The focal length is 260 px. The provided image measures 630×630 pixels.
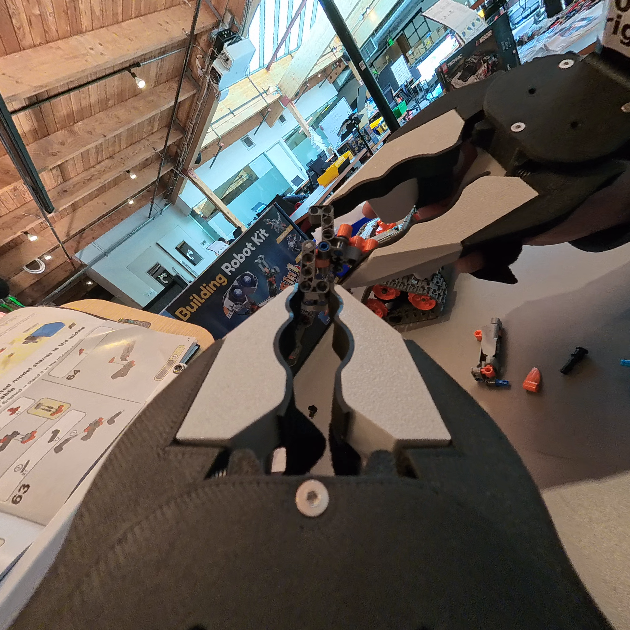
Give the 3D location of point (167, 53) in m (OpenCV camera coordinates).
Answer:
(-2.061, -3.647, 3.693)

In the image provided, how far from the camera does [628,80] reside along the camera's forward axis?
12.1 centimetres

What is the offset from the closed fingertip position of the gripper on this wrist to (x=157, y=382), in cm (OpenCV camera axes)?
(-16.0, 8.5, 11.8)

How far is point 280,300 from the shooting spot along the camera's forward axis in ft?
0.383

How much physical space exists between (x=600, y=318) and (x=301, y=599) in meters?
0.296

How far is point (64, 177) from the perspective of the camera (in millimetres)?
4196

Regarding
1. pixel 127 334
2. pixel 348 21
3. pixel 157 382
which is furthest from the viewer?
pixel 348 21

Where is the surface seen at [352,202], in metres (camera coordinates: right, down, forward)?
(0.024, -0.071, 0.167)

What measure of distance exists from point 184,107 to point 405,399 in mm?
6694

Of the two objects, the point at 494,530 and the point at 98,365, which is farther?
the point at 98,365

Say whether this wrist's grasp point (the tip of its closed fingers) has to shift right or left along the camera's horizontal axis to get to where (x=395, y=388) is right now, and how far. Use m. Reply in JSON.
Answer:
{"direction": "right", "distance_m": 0.023}

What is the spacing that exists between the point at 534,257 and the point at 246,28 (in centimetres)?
541.5

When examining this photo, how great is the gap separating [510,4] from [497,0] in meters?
2.012

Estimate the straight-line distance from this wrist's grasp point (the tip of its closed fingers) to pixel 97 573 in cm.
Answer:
12.8

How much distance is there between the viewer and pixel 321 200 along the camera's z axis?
2369 mm

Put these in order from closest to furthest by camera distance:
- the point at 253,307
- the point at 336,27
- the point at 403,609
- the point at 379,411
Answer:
the point at 403,609 < the point at 379,411 < the point at 253,307 < the point at 336,27

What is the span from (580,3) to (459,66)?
71.1 cm

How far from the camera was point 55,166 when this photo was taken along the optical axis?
3.882 m

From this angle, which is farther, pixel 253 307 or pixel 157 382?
pixel 253 307

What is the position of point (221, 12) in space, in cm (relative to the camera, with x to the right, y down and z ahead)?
(-129.4, -420.1, 367.6)

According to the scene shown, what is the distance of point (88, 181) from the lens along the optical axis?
14.910 feet

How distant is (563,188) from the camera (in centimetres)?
12.1

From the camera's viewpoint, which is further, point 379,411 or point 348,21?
point 348,21

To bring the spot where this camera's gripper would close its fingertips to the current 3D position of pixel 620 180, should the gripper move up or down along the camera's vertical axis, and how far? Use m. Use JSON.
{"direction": "up", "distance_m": 0.056}

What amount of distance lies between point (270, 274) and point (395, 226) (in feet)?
0.719

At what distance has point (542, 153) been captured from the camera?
4.91 inches

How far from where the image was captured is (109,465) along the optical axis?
2.28 inches
